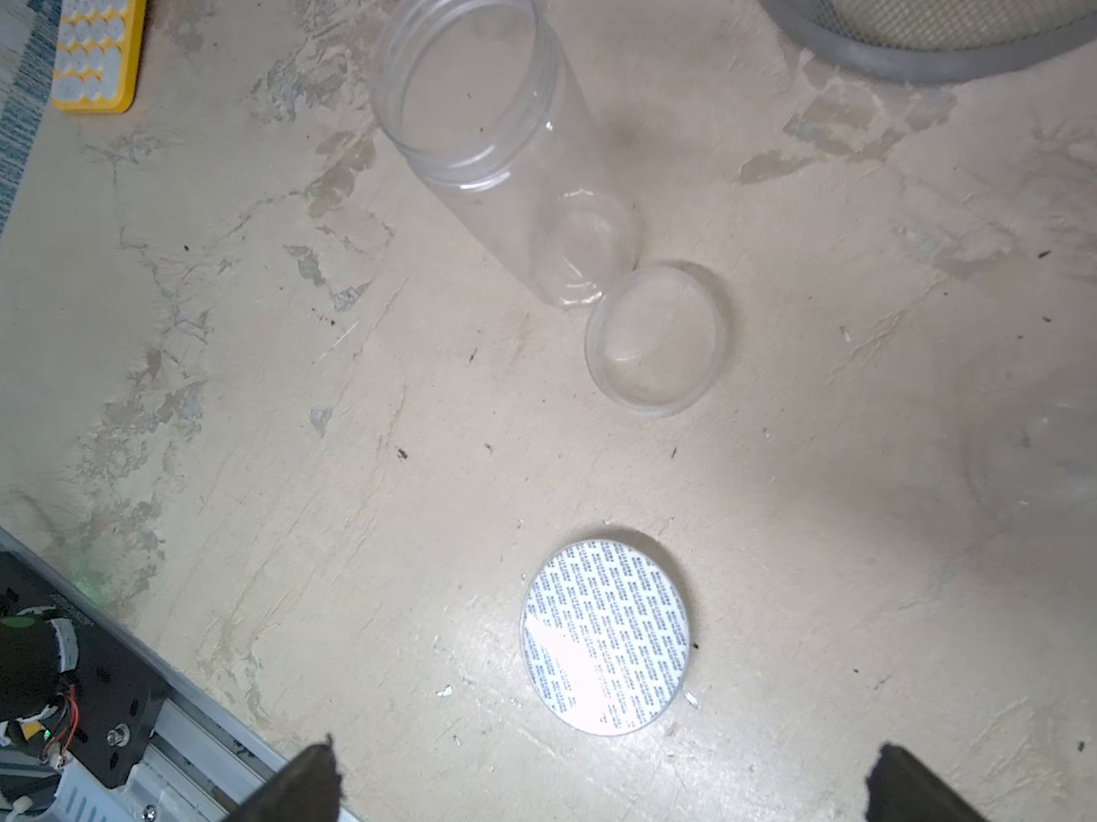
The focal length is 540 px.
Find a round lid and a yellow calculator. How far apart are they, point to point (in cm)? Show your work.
Round lid: at (606, 625), depth ≈ 25.4 cm
Yellow calculator: at (96, 38), depth ≈ 40.6 cm
Difference in the image plane ≈ 53.3 cm
Depth difference = 40.6 - 25.4 = 15.2 cm
Distance = sqrt(difference in the image plane^2 + depth difference^2) = sqrt(53.3^2 + 15.2^2) = 55.4 cm
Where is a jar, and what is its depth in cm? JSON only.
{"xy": [494, 132], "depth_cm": 17.0}
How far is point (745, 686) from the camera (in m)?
0.244
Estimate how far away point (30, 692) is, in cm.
34.4
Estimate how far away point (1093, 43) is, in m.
0.223
